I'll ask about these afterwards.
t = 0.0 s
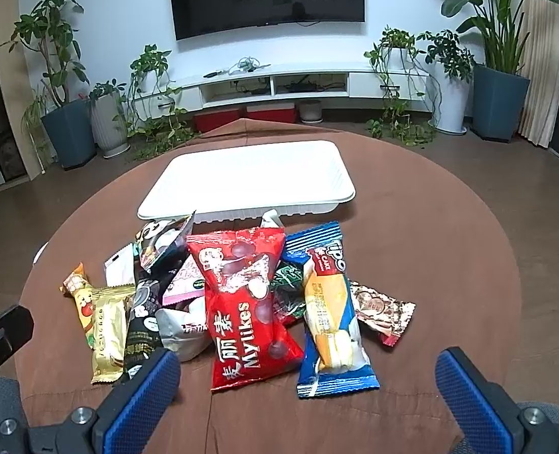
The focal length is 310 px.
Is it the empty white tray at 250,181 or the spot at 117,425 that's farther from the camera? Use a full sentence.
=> Of the empty white tray at 250,181 and the spot at 117,425, the one farther from the camera is the empty white tray at 250,181.
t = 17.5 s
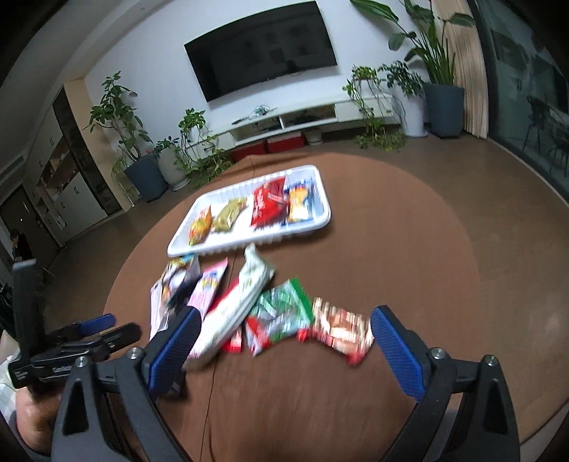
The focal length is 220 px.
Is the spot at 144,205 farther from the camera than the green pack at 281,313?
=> yep
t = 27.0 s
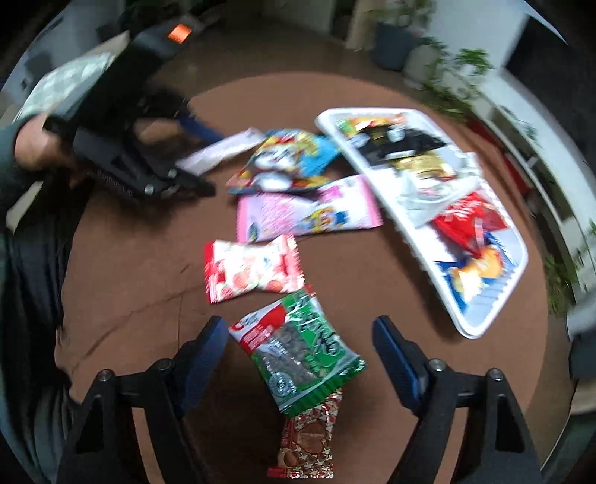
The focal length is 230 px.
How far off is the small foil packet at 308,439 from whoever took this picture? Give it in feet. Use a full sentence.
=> By my estimate, the small foil packet at 308,439 is 0.4 ft from the camera.
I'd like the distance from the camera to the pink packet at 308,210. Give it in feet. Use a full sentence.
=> In this image, the depth of the pink packet at 308,210 is roughly 0.6 ft.
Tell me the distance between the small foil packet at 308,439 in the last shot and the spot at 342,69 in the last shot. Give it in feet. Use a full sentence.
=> The distance from the small foil packet at 308,439 in the last shot to the spot at 342,69 in the last shot is 7.4 ft.
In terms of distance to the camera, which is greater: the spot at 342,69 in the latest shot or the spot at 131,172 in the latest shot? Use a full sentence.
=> Of the pair the spot at 342,69 in the latest shot and the spot at 131,172 in the latest shot, the one farther out is the spot at 342,69 in the latest shot.
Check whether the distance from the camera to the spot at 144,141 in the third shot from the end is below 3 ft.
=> nope
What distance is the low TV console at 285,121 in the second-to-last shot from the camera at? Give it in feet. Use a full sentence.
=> Seen from the camera, the low TV console at 285,121 in the second-to-last shot lies at a depth of 6.1 ft.
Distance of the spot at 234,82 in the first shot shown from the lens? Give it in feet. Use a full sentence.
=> The spot at 234,82 in the first shot shown lies at roughly 6.8 ft from the camera.
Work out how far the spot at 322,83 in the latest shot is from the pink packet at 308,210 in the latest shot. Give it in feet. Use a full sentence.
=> The 3D distance between the spot at 322,83 in the latest shot and the pink packet at 308,210 in the latest shot comes to 0.9 ft.
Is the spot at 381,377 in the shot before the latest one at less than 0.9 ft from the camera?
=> yep
